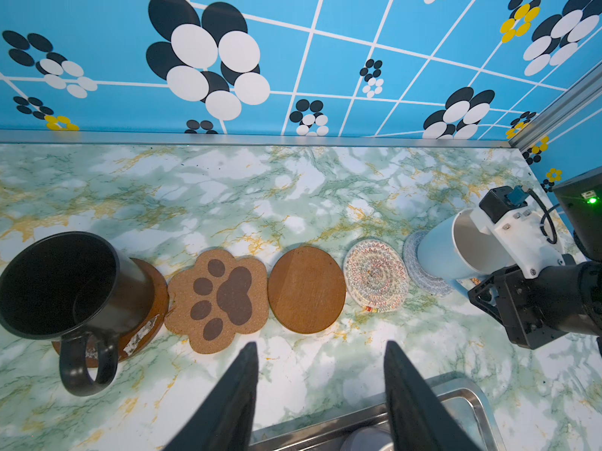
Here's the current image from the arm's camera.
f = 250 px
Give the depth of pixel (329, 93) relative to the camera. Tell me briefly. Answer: Looking through the camera, pixel (329, 93) is about 43.0 cm away.
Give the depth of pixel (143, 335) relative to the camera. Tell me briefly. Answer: Looking through the camera, pixel (143, 335) is about 30.2 cm away.
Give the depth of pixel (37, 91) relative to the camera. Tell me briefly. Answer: Looking through the camera, pixel (37, 91) is about 35.7 cm away.
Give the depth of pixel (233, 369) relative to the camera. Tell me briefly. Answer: Looking through the camera, pixel (233, 369) is about 8.1 cm away.
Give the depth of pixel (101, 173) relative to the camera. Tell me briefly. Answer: Looking through the camera, pixel (101, 173) is about 37.5 cm away.
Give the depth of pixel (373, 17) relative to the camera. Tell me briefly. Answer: Looking through the camera, pixel (373, 17) is about 33.3 cm away.
